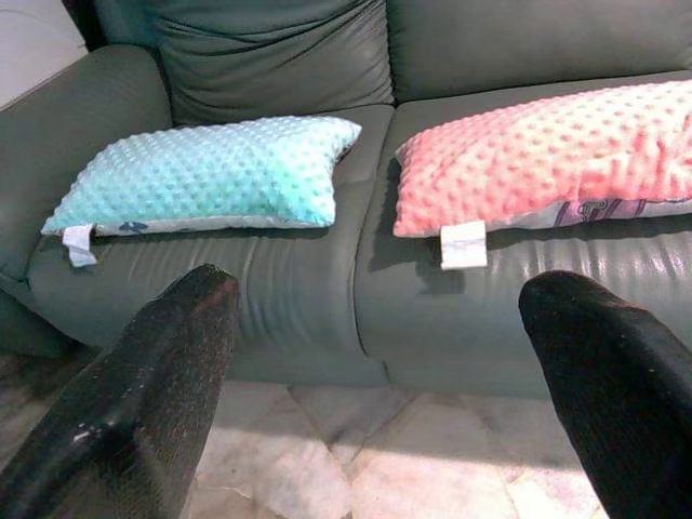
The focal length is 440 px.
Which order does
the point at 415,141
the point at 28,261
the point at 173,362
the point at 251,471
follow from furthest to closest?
the point at 251,471 > the point at 28,261 > the point at 415,141 > the point at 173,362

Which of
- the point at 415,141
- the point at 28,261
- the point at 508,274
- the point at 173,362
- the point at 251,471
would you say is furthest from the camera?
the point at 251,471

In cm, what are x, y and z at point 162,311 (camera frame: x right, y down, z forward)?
(-3.1, 1.0, 7.4)

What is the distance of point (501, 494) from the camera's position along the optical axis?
73.0cm

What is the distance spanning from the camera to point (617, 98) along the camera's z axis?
1.682 ft

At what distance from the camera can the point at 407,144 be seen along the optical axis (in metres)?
0.663

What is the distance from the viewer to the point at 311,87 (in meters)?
0.903

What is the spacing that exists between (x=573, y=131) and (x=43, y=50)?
1022mm

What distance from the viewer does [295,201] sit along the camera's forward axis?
1.907ft

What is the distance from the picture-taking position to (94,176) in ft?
2.203

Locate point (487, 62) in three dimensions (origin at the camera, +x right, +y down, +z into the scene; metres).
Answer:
(0.260, -0.362, 0.828)

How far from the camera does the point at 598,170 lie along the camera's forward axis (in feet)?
1.507

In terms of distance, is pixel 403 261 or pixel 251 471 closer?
pixel 403 261

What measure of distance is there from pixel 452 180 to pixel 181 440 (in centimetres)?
47.0

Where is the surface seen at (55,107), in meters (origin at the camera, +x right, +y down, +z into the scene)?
(-0.561, -0.282, 0.843)

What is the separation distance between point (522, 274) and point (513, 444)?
42.5 centimetres

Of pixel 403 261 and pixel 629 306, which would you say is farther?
pixel 403 261

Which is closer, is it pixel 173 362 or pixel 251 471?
pixel 173 362

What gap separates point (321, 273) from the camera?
1.888ft

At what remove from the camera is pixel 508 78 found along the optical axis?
32.88 inches

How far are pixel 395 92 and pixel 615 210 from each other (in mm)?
576

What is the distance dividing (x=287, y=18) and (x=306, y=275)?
560 millimetres

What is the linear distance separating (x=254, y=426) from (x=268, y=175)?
565mm
